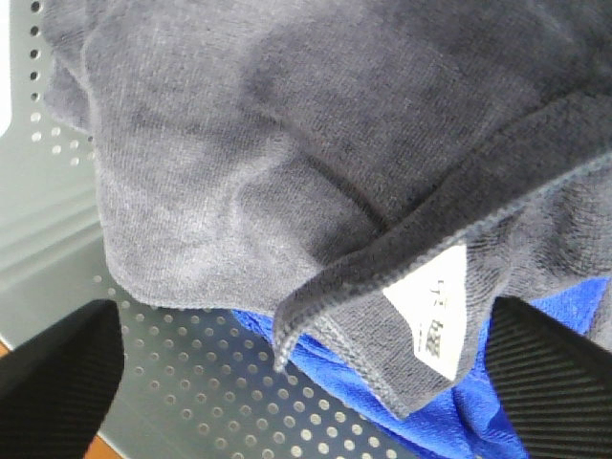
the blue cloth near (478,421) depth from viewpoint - 24.9 cm.
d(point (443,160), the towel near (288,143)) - 5.6 cm.
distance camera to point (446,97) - 14.0 cm.
